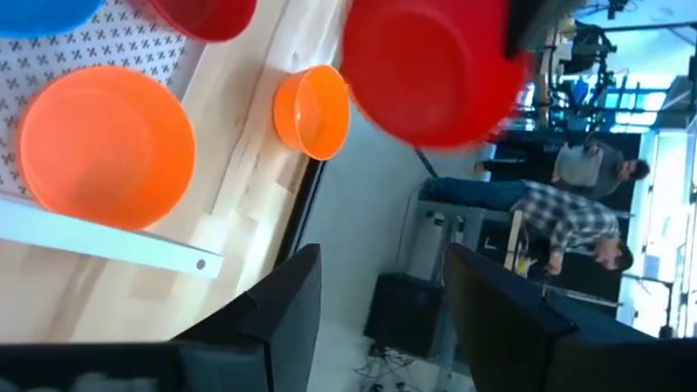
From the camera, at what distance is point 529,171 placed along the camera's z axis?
3.796 m

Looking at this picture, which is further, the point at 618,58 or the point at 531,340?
the point at 618,58

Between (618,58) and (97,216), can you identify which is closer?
(97,216)

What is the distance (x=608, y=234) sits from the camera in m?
2.598

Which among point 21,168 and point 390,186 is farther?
point 390,186

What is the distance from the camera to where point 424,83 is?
0.222 m

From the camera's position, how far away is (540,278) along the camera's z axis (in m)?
3.072

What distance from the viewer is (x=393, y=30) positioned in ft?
0.698

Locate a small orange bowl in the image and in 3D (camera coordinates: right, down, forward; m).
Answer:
[313,110], at (-0.049, -0.119, 0.534)

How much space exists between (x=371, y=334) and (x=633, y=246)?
2445 millimetres

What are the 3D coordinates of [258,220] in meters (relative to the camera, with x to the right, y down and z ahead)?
(-0.111, 0.031, 0.479)

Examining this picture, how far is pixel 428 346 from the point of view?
2.480m

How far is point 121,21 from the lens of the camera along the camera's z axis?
31.0 centimetres

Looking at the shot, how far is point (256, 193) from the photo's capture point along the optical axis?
1.538 feet

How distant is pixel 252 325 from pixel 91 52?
0.324 meters

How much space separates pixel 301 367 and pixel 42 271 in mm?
303

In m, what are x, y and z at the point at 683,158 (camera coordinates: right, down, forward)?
(2.939, -0.328, 3.261)

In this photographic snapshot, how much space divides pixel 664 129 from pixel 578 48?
1066 mm
